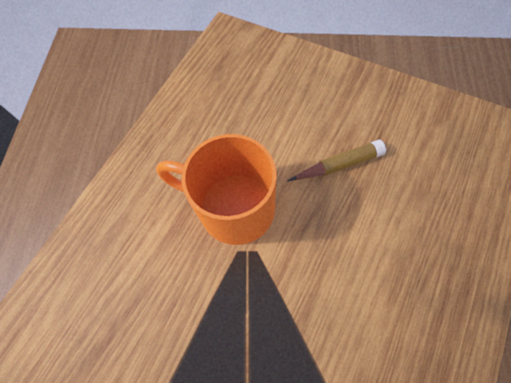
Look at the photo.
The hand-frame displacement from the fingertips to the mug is 0.021 metres to the left, 0.006 metres up and 0.198 metres forward.
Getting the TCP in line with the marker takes 0.101 metres to the right and 0.034 metres up.
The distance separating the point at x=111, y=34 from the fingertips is 0.433 metres.
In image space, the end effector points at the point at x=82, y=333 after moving down.
